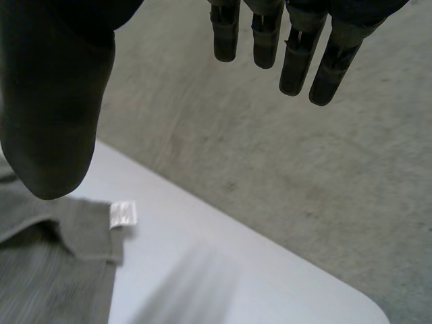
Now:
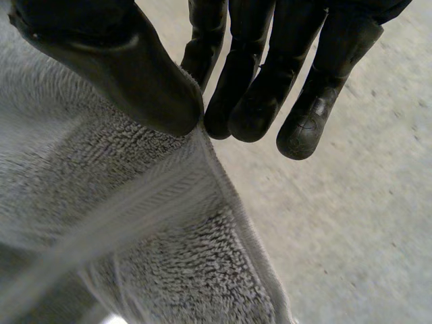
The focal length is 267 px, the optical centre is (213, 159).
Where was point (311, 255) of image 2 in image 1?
[406, 216]
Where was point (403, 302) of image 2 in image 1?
out of view
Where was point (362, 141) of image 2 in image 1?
[420, 63]
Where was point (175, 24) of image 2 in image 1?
[161, 23]
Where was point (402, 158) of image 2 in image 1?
out of view
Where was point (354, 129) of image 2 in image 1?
[405, 54]
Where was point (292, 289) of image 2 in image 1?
[397, 261]
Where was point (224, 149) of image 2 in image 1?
[261, 134]
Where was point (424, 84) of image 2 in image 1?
out of view
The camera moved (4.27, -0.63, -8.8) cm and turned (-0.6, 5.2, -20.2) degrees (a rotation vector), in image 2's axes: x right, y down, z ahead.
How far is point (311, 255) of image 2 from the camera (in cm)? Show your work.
In image 1: (406, 216)
Lens distortion: small
Corrected for the turn = (406, 216) rotated by (0.6, -5.2, 20.2) degrees = (343, 266)
Parallax in x = 343 - 311 = 32 px
Pixels from centre = 343 - 213 = 130 px
Depth = (focal length × move right - pixels from centre × move ahead) / parallax = (267 × 4.27 - 130 × (-8.8)) / 32 = (1140.09 - (-1144)) / 32 = 2284.09 / 32 = 71.4 cm
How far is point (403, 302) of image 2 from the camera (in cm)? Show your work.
In image 1: out of view, so can't triangulate
Depth ≈ 66.3 cm
